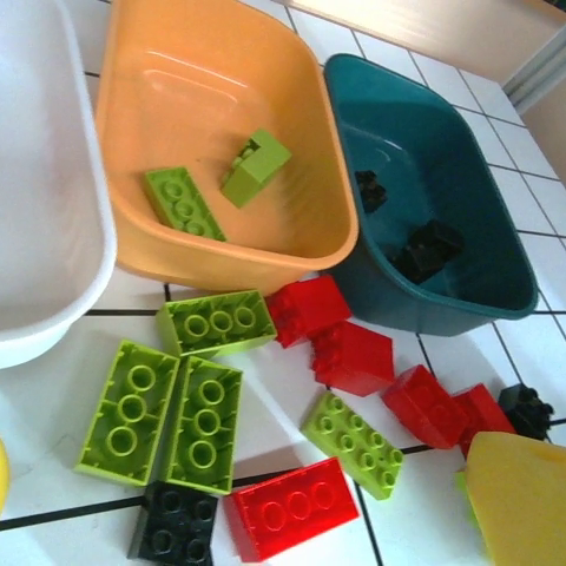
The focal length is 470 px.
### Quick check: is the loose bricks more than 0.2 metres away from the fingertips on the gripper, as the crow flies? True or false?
false

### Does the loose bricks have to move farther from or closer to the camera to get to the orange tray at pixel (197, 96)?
farther

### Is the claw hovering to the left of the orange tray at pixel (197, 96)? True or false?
false

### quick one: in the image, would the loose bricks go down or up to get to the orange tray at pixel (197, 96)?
up

